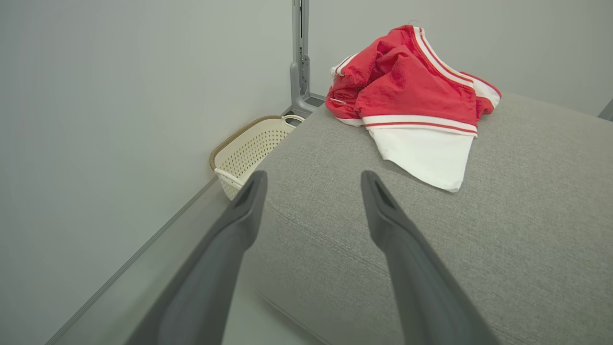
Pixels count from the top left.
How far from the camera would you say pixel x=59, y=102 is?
12.2 in

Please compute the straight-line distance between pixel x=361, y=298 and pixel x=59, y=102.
18.4 in

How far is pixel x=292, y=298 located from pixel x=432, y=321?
11.6 in

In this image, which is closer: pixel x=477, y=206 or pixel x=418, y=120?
pixel x=477, y=206

